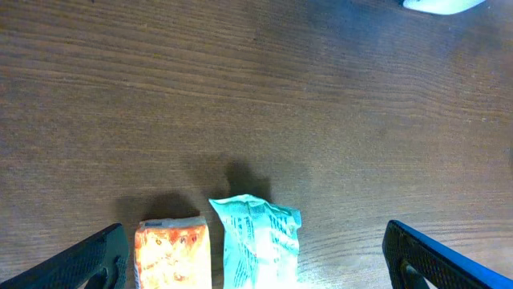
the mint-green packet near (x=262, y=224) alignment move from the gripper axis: Right: 0.5 centimetres and down: 6.5 centimetres
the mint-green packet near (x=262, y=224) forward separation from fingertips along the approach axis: 7.6 centimetres
